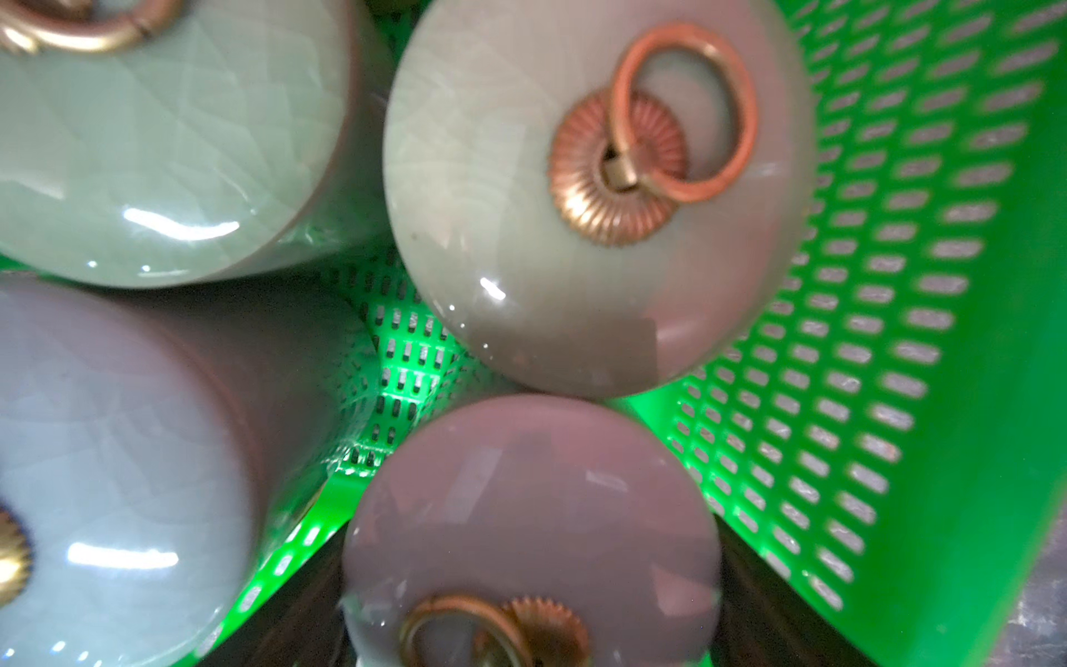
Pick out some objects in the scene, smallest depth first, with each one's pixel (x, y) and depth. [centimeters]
pale green ceramic jar: [243, 138], 6.5 cm
green plastic basket: [888, 436], 8.5 cm

